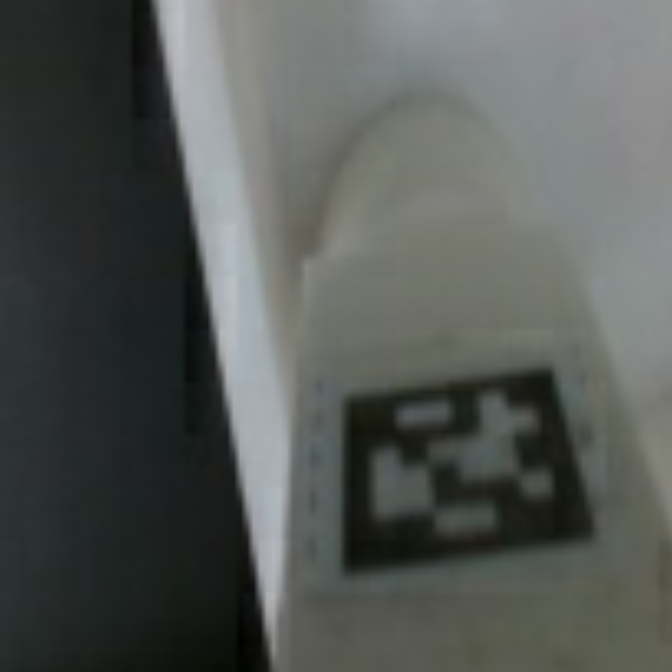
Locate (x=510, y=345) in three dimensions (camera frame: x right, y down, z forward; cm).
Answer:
(1.7, 0.1, 10.1)

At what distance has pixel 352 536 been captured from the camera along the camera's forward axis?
0.09 metres

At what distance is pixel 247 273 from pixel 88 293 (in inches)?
1.63

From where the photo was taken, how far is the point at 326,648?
77 mm

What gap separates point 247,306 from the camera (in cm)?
12.1

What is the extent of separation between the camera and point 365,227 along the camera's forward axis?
0.12 metres

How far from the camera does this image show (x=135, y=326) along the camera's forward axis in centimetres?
15.4

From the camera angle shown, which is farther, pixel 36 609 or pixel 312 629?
pixel 36 609

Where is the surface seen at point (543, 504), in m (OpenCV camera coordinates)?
(0.017, 0.008, 0.084)

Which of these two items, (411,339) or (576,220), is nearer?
(411,339)

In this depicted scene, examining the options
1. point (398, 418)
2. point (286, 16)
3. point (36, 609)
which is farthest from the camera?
point (36, 609)

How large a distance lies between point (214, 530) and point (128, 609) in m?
0.01

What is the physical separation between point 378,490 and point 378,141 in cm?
5.5

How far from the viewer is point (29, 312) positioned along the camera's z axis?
0.505 feet

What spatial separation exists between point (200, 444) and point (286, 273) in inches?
1.01

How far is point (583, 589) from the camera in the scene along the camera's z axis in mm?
76

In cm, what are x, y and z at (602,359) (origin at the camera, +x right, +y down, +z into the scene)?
(2.5, 0.1, 9.8)

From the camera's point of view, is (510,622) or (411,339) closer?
(510,622)

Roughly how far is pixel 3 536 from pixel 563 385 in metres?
0.10

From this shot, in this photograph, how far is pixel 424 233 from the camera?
11.9cm

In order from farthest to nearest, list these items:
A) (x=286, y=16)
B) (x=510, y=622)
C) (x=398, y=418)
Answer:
(x=286, y=16)
(x=398, y=418)
(x=510, y=622)

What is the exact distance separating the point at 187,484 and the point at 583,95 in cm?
6.7

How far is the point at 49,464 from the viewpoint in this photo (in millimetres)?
159
